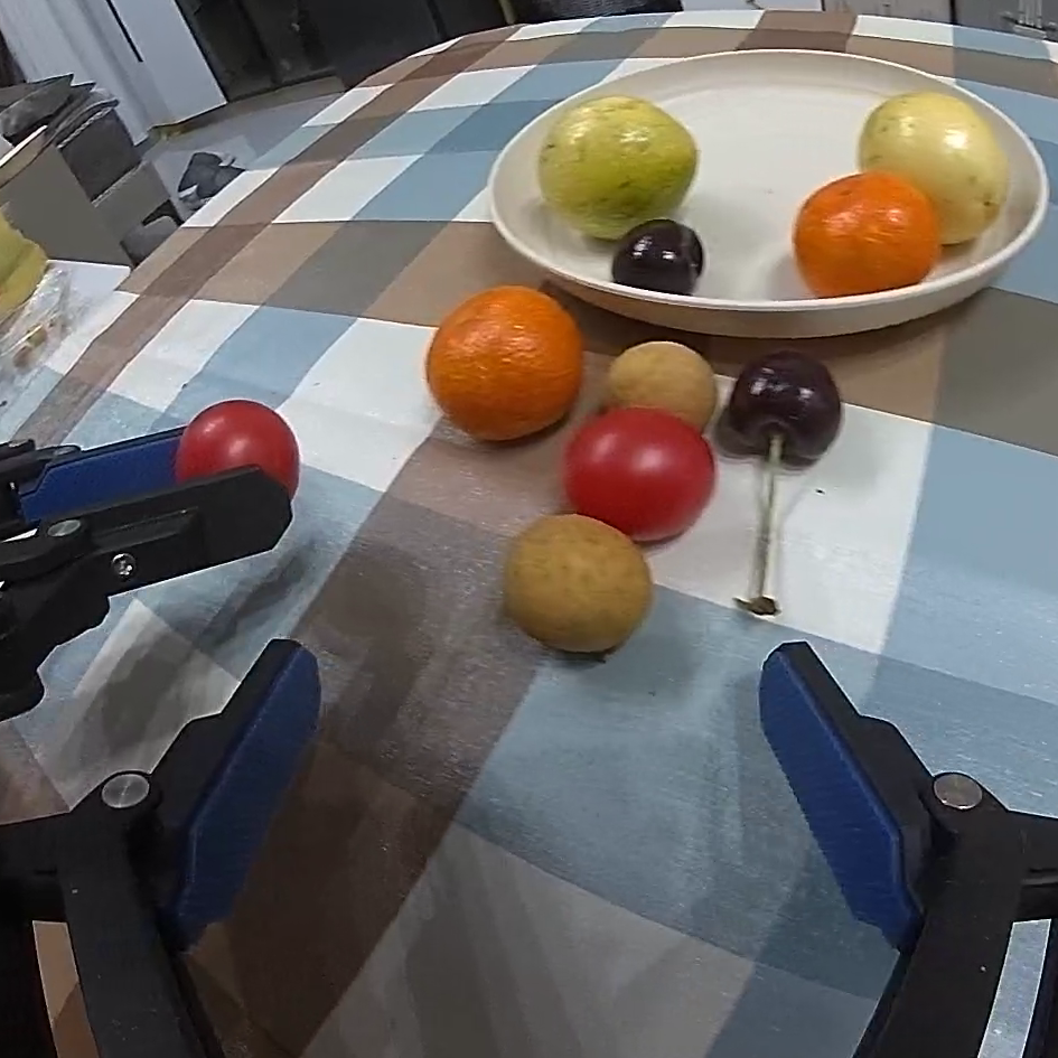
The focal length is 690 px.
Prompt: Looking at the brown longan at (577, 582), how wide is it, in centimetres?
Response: To grasp the brown longan at (577, 582), the gripper must open about 2.6 centimetres.

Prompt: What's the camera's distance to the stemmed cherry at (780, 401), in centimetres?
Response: In camera coordinates, the stemmed cherry at (780, 401) has a depth of 12.8 centimetres.

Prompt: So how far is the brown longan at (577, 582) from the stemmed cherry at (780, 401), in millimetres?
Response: The distance of the brown longan at (577, 582) from the stemmed cherry at (780, 401) is about 54 millimetres.

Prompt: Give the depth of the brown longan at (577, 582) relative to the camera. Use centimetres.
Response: From where the picture was taken, the brown longan at (577, 582) is about 11.2 centimetres away.

